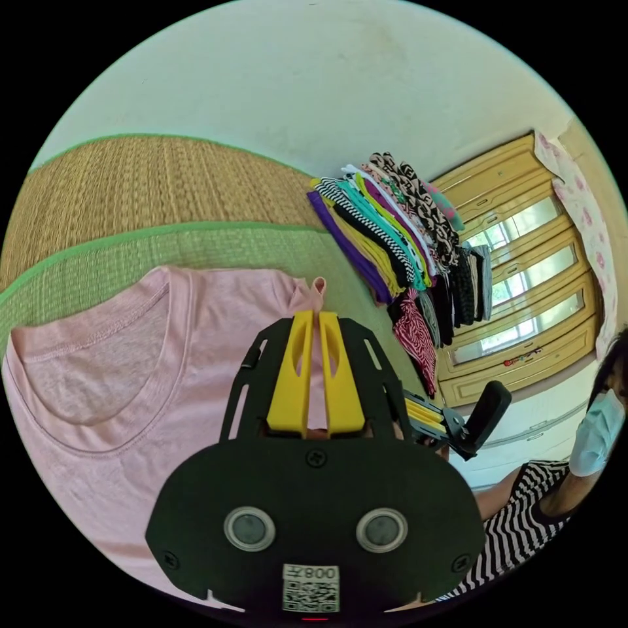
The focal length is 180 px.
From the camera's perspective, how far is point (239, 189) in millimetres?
332

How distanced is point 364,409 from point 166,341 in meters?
0.222

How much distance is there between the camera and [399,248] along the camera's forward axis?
0.488m

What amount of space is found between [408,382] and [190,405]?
27.14 inches

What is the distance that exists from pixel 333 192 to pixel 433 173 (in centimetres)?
127.3

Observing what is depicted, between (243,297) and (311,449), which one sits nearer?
(311,449)

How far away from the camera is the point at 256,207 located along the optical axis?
35.7 centimetres

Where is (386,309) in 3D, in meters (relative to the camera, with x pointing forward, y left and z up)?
(0.675, -0.273, 0.042)

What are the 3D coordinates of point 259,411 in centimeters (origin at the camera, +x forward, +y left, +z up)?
(6.5, 2.2, -3.5)

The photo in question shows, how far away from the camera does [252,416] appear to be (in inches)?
2.48

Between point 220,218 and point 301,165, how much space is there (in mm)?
499

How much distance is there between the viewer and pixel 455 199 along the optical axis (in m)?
1.023

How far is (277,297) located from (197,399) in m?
0.201

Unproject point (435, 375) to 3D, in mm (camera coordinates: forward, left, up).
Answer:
(850, -649, -299)

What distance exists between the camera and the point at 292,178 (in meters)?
0.511

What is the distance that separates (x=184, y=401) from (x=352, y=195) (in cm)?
63.2

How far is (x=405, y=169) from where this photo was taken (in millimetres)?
403

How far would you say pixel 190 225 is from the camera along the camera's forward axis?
0.235 meters

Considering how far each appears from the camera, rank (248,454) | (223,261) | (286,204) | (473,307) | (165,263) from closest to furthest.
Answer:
(248,454)
(165,263)
(223,261)
(286,204)
(473,307)

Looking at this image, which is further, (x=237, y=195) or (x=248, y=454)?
(x=237, y=195)

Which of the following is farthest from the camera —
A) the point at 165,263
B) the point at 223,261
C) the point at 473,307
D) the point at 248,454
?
the point at 473,307

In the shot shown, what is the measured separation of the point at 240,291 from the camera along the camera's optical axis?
0.875ft

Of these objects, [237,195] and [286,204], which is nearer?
[237,195]
